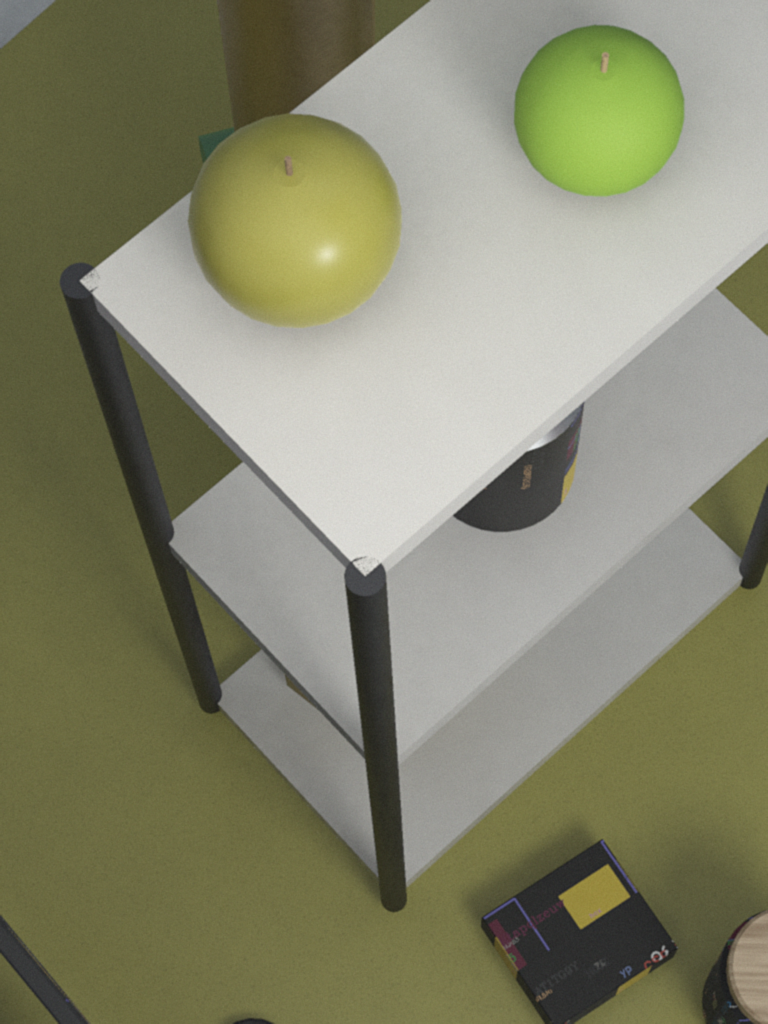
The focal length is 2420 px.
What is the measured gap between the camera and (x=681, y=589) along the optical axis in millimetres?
1464

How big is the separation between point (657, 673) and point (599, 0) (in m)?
0.584

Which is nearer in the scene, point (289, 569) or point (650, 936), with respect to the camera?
point (289, 569)

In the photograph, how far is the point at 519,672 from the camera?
1.448m

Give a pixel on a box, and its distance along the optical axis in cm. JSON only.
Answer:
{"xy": [578, 936], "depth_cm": 137.6}

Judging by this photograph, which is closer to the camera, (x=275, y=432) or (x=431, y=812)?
(x=275, y=432)

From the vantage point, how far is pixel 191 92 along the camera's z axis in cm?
161.3

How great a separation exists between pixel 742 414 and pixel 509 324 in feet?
1.033

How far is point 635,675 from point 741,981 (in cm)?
23.2

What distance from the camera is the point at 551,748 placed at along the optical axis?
1.431m

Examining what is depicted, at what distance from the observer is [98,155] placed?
159.7 centimetres

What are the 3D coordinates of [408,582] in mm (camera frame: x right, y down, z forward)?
(12, 34, 1176)

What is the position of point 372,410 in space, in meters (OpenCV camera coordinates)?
(-0.004, -0.038, 0.906)

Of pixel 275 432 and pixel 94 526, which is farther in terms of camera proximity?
pixel 94 526

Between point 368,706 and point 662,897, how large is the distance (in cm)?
45.5

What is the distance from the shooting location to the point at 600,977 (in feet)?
4.486

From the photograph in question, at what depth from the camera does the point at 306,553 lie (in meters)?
1.182

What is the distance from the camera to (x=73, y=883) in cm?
142.4
